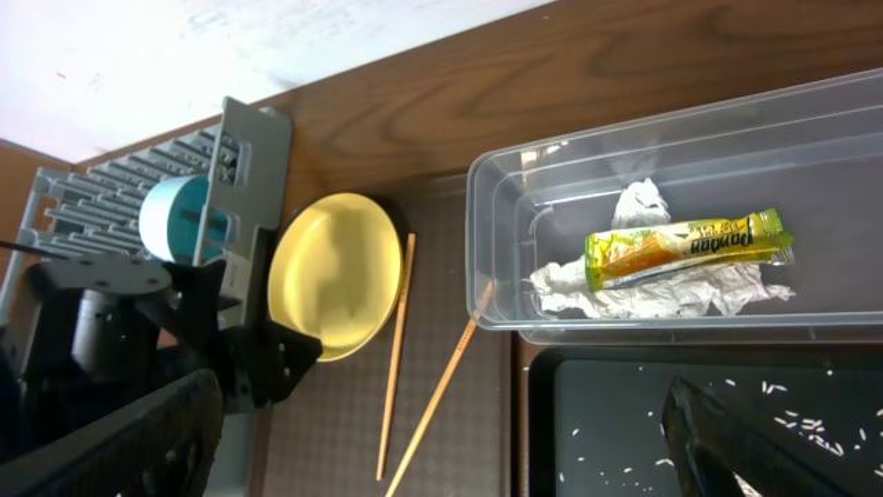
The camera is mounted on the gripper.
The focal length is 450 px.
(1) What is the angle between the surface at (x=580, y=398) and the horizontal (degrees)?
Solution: 1
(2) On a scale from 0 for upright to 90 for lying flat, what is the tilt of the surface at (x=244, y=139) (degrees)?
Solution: 2
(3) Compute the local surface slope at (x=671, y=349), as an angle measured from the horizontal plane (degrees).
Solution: 0
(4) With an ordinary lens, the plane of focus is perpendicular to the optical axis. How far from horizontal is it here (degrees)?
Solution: 31
